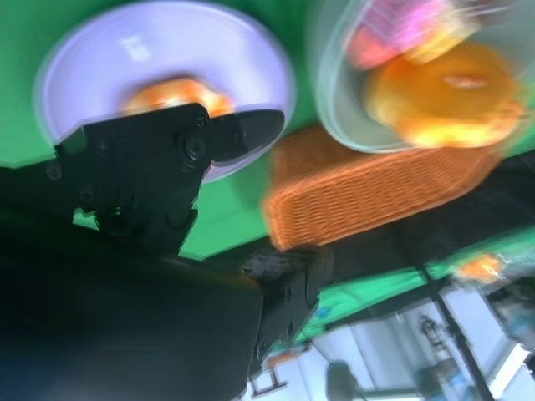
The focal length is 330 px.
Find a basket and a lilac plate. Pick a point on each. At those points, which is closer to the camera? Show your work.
Basket: pixel (333, 192), depth: about 46.2 cm
Lilac plate: pixel (138, 45), depth: about 21.5 cm
Depths: 21.5 < 46.2
Closer: lilac plate
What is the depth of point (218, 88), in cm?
26.7
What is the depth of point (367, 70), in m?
0.271
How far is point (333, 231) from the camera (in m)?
0.453
